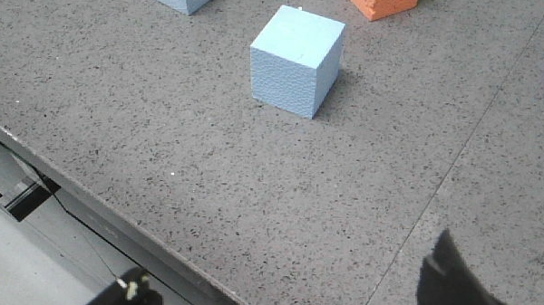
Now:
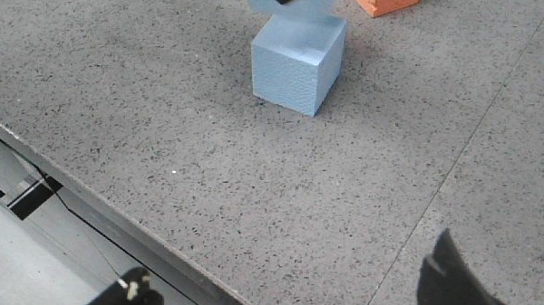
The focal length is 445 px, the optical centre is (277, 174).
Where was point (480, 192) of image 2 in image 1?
[476, 194]
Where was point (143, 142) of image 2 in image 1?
[142, 144]
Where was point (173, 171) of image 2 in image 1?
[172, 173]
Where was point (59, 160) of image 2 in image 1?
[58, 162]
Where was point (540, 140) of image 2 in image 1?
[537, 143]
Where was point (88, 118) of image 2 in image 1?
[87, 119]
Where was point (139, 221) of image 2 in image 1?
[137, 222]
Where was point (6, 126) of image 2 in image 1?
[5, 127]
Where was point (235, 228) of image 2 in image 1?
[233, 230]
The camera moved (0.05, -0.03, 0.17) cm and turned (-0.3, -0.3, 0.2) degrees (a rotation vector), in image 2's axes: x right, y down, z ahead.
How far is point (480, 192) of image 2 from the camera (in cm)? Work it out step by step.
Same point in image 1: (476, 194)
Lens distortion: small
Corrected for the turn = (476, 194) rotated by (0.3, 0.3, -0.2) degrees = (479, 191)
Shift in x = 479 - 480 = -1 px, too small to triangulate
Depth by eye ~ 34.8 cm
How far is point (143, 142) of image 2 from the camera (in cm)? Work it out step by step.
Same point in image 1: (142, 144)
Lens distortion: small
Corrected for the turn = (142, 144) rotated by (0.3, 0.3, -0.2) degrees = (144, 142)
Shift in x = 144 - 143 = 1 px, too small to triangulate
Depth by eye ~ 37.2 cm
